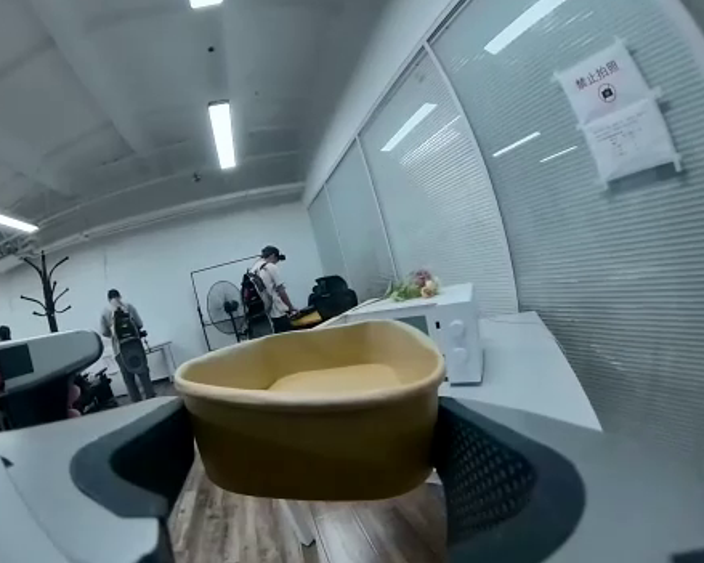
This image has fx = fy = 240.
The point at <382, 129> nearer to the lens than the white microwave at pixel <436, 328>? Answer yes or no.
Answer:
no
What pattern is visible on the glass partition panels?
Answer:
The glass panels bear fine, closely spaced horizontal stripes.
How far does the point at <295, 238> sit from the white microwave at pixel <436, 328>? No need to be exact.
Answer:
about 4.1 m
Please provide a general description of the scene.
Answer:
The photograph shows an indoor workspace with white walls, bright ceiling lights and a glass partition along the right side. In the foreground, a gripper holds a yellow container near a white table that supports a white appliance with flowers on top. In the background, people wearing dark backpacks stand near a large fan and a dark coat stand.
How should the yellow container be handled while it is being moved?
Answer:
It should be kept level and held with steady, moderate pressure on its sides so that it neither tips nor slips.
